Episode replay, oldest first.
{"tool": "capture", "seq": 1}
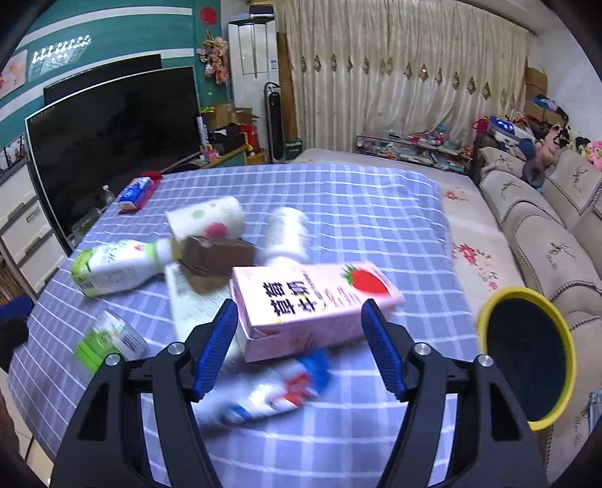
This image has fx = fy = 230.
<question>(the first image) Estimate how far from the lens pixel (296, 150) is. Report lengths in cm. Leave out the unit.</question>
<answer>251.4</answer>
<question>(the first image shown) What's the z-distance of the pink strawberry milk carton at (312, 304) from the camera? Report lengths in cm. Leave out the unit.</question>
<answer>13.4</answer>
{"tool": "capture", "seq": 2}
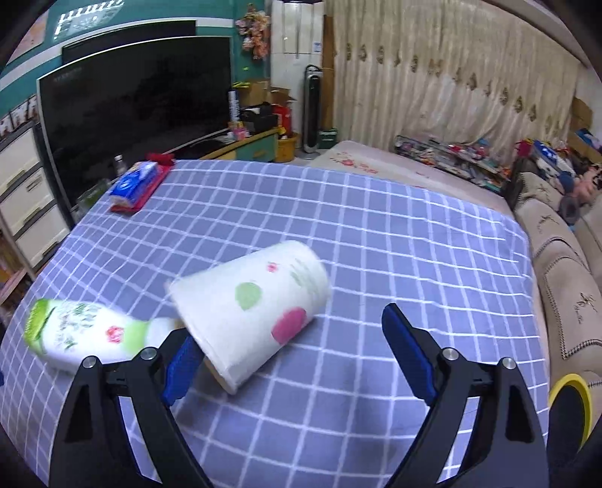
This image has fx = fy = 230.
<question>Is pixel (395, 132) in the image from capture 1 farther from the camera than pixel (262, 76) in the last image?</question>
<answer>yes</answer>
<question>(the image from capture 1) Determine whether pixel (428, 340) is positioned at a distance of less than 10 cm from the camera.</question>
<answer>no</answer>
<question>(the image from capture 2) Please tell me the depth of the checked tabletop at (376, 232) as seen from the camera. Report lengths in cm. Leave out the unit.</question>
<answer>23.0</answer>
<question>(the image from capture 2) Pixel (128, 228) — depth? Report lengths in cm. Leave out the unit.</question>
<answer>23.4</answer>
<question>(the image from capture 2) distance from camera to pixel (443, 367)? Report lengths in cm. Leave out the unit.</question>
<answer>6.2</answer>
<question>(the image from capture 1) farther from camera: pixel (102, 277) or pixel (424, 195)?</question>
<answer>pixel (424, 195)</answer>
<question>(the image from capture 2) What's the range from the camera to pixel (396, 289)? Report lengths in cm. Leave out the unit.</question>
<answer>17.9</answer>
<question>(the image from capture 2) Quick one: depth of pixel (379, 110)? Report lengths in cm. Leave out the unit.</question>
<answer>212.9</answer>
